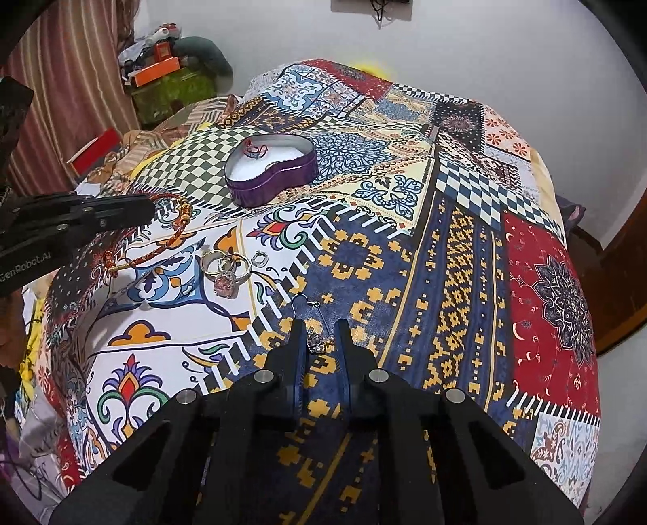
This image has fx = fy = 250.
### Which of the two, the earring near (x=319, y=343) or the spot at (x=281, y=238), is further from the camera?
The spot at (x=281, y=238).

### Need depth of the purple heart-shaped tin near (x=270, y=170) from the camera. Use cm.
22.8 cm.

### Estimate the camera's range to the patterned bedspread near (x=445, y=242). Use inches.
7.1 in.

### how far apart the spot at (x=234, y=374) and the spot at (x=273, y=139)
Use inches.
10.4 in.

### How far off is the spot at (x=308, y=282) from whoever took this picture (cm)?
14.6 cm.

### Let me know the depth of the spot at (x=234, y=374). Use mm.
104 mm.

